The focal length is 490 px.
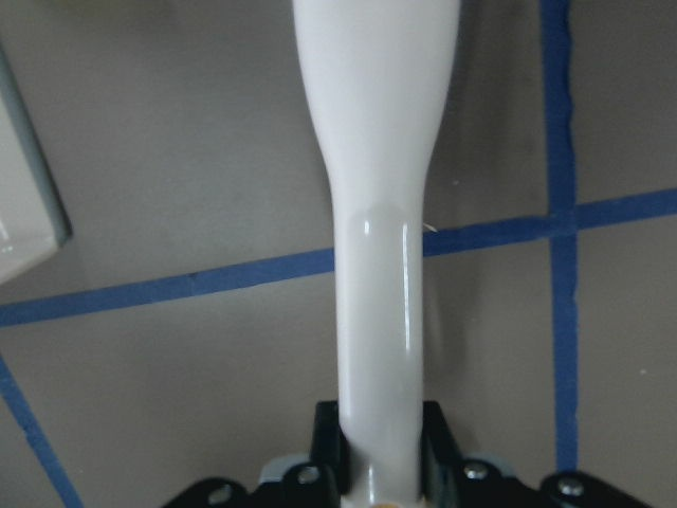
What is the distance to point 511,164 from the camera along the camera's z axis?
17.1cm

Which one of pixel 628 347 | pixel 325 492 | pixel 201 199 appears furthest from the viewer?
pixel 628 347

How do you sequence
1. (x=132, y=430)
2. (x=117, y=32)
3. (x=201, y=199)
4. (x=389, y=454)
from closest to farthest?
(x=389, y=454)
(x=117, y=32)
(x=201, y=199)
(x=132, y=430)

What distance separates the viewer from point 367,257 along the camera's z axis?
0.128 metres

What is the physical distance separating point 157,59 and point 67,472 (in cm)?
19.8

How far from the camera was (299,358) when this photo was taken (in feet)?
0.674

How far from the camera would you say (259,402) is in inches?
8.47

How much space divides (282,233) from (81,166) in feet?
0.247

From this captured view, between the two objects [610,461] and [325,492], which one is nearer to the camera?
[325,492]

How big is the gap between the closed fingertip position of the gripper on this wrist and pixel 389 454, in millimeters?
30

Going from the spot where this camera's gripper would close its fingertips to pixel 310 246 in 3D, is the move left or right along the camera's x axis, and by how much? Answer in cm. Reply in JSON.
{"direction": "left", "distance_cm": 2.3}

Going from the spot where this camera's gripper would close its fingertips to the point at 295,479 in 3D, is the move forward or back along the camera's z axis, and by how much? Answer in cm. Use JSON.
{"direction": "back", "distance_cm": 4.9}

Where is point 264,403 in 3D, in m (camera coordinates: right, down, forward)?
(-0.033, 0.065, 0.215)

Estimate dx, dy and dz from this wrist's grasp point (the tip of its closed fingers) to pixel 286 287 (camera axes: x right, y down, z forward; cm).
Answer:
(-3.3, -4.5, 3.2)

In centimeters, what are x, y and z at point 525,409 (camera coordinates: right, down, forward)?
(8.1, 6.7, 21.3)

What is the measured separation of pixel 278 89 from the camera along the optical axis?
0.535ft

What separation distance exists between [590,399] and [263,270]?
15.0 centimetres

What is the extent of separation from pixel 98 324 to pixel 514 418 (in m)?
0.181

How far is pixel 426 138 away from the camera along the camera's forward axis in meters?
0.127

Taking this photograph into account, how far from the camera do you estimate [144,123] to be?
0.169m

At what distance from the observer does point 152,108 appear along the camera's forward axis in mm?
167

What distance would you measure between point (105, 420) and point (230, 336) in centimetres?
7.6

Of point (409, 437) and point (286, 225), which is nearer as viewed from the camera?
point (409, 437)

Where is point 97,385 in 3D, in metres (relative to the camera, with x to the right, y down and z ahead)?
(-0.106, 0.057, 0.214)

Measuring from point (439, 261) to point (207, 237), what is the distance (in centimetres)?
8.8

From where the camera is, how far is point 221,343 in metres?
0.203

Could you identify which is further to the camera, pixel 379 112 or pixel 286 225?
pixel 286 225
